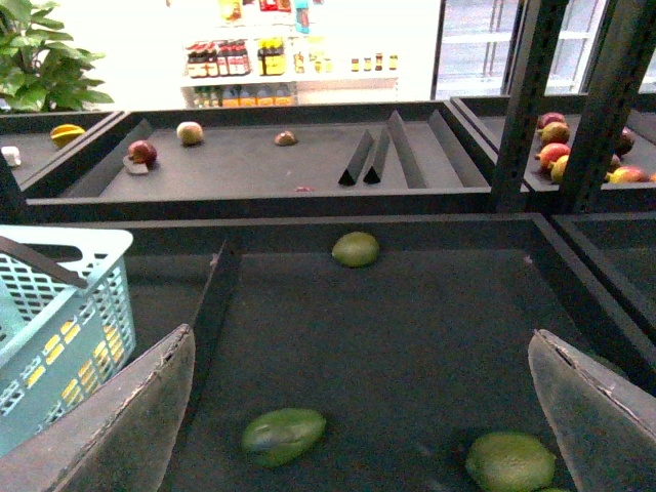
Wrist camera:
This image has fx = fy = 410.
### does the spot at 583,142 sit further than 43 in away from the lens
Nope

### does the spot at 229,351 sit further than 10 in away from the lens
Yep

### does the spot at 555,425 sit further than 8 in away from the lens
Nope

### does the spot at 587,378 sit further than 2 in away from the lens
Yep

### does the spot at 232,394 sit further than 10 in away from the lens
Yep

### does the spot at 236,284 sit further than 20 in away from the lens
Yep

